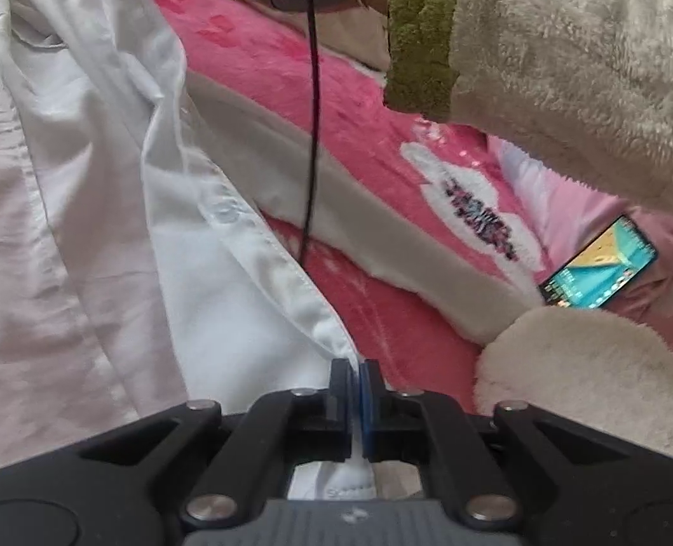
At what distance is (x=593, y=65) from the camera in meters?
0.20

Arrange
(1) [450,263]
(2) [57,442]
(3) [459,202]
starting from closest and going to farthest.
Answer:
(2) [57,442] → (1) [450,263] → (3) [459,202]

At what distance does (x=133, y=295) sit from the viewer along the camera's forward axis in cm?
20.5

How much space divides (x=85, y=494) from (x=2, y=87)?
28.0 centimetres

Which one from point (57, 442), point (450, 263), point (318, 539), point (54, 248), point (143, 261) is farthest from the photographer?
point (450, 263)

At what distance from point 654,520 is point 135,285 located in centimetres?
21.5

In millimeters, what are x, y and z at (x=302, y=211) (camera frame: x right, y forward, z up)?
(-24, 322, 42)

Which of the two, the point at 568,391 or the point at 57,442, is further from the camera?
the point at 568,391

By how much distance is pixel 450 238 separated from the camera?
0.48 metres

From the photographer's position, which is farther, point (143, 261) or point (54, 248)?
point (143, 261)

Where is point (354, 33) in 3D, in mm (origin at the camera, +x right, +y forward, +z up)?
(29, 745, 415)

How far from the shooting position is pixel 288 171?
1.109 ft

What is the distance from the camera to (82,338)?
17.6 centimetres

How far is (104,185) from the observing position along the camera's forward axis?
22.7 centimetres

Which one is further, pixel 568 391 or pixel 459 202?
pixel 459 202

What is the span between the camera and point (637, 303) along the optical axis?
21.24 inches

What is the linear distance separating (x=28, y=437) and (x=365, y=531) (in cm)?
14.1

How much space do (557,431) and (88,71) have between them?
312 mm

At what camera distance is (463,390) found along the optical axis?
1.036 feet

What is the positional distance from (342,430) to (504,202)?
24.96 inches

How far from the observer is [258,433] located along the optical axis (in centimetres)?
8.3

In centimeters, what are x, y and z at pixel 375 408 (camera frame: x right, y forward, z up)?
(0.8, 10.1, -3.0)

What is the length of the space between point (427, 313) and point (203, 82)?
0.25 m
